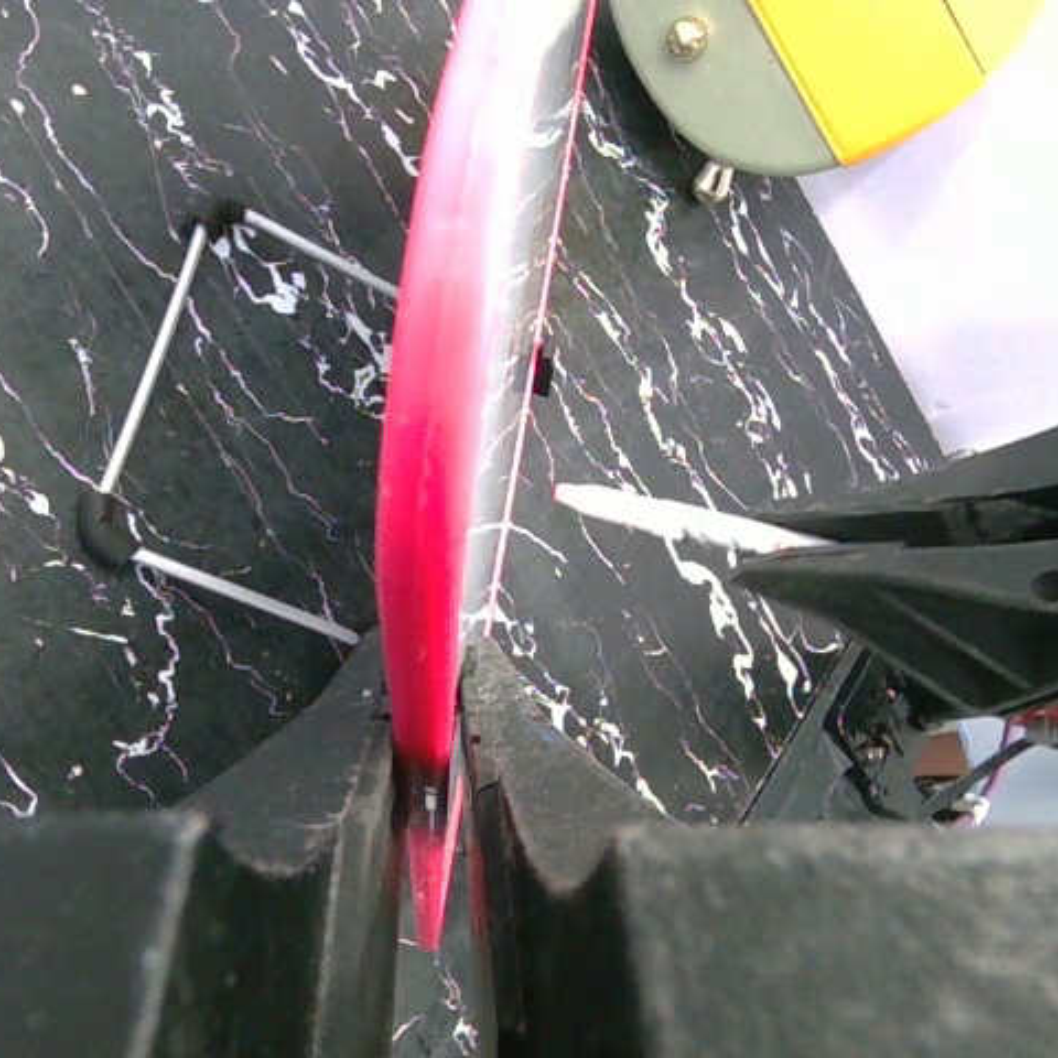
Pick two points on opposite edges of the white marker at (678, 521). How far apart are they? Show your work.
Actual size ≈ 7.0 cm
Edge pixels: (553, 495), (799, 547)
Size in the image = √((799 − 553)² + (547 − 495)²) = 251 px
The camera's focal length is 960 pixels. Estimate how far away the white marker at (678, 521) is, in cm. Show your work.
Distance from the camera = focal length × actual size / size in the image = 960 × 7.0 / 251 = 26.8 cm
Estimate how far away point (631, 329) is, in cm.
52.8
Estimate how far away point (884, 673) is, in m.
0.586
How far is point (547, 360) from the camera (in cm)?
46.9
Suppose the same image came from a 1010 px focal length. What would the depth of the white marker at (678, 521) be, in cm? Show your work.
Distance from the camera = focal length × actual size / size in the image = 1010 × 7.0 / 251 = 28.2 cm
